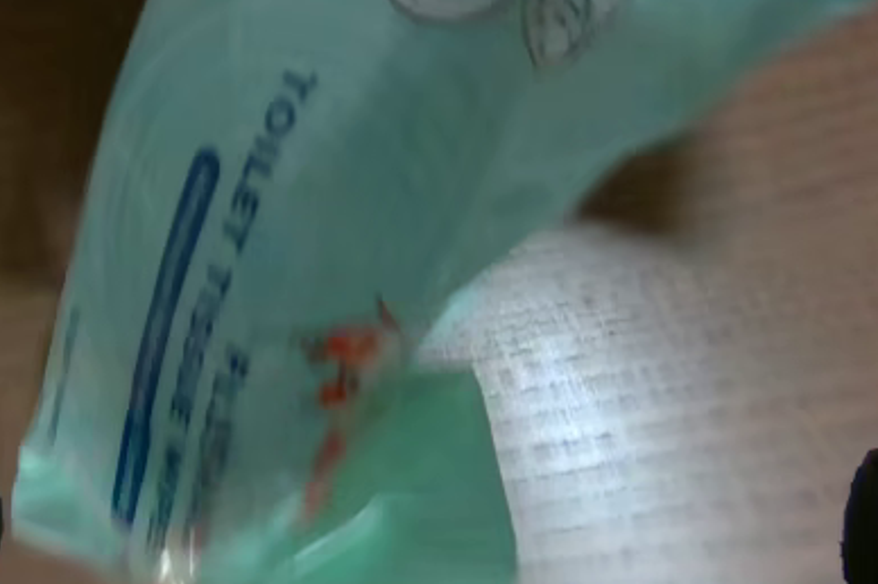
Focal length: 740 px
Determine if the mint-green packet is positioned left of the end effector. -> No
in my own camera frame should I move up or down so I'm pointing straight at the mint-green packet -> Up
